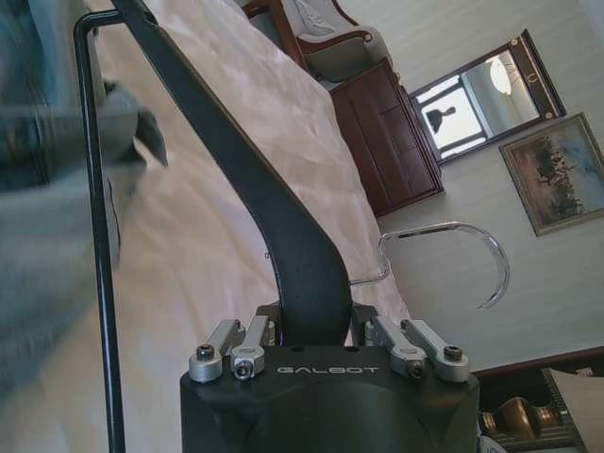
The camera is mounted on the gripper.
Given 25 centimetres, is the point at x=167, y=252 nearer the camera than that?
no
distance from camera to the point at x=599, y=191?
approximately 281.3 centimetres
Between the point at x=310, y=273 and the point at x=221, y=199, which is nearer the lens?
the point at x=310, y=273
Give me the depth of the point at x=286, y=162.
approximately 91.7 centimetres
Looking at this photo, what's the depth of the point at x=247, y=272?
approximately 61.6 centimetres
